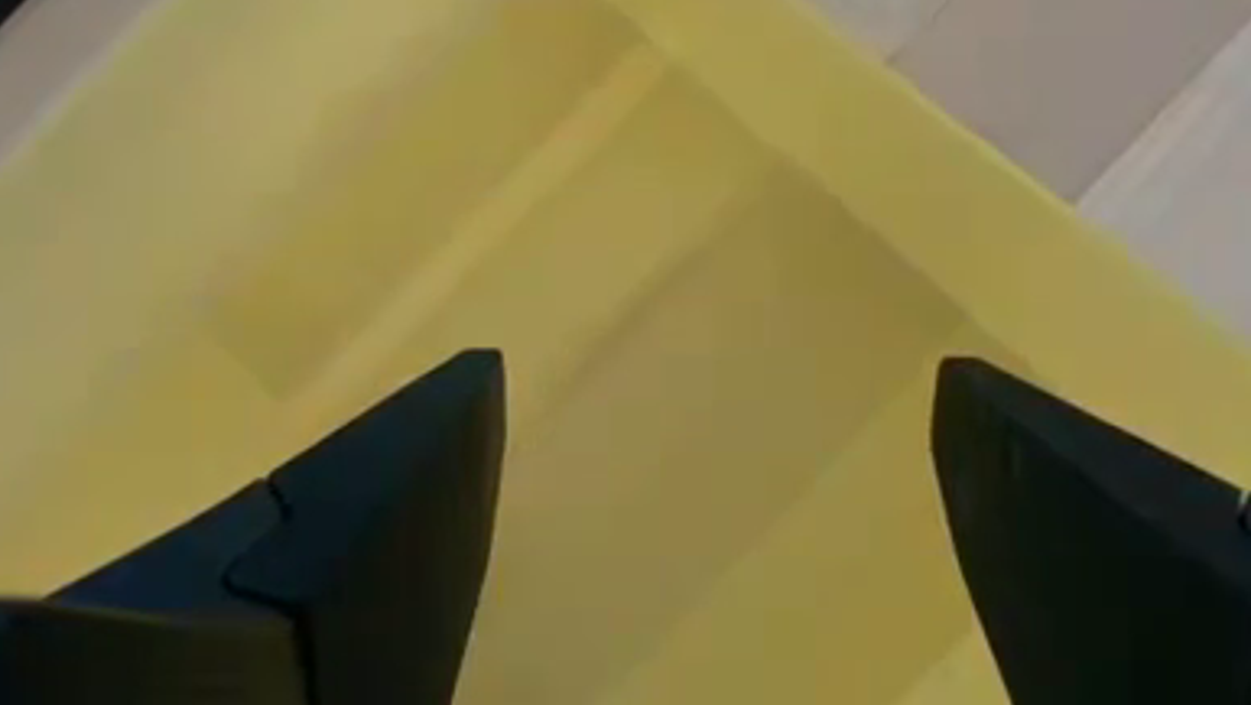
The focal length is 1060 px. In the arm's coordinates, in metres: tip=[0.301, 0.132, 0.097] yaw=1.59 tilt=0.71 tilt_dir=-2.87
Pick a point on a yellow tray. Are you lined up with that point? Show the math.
Yellow tray: at (472, 125)
Spot straight below the gripper: (784, 482)
Gap right in the image ~ -0.067 m
Gap up in the image ~ 0.082 m
Image right, in the arm's axes = (cos(yaw), sin(yaw)) = (cos(1.59), sin(1.59)) = (-0.019, 1.000)
Image up, in the arm's axes = (-sin(yaw), cos(yaw)) = (-1.000, -0.019)
Move = gap right * image right + gap up * image up = -0.067 * (-0.019, 1.000) + 0.082 * (-1.000, -0.019) = (-0.081, -0.069) m
Target = tip + move = (0.301, 0.132) + (-0.081, -0.069) = (0.220, 0.063) m
Distance to move = sqrt((-0.081)**2 + (-0.069)**2) = 0.106 m
Lined up (within 0.02 m)? 0.106 >= 0.02, so no
